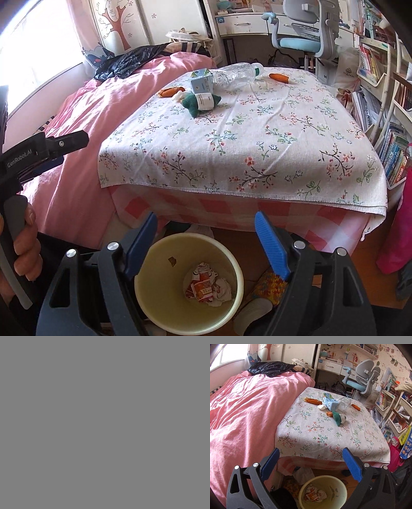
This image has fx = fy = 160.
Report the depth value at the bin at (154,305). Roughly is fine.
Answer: 10 in
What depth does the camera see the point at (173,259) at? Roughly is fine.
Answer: 14 in
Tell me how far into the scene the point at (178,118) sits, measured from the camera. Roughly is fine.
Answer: 11 in
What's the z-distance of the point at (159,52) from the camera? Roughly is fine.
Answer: 29 in
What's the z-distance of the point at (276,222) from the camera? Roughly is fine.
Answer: 11 in
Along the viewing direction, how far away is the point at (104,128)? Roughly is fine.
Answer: 12 in
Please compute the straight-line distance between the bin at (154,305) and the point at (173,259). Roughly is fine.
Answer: 5 in
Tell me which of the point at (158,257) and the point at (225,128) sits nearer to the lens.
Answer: The point at (225,128)
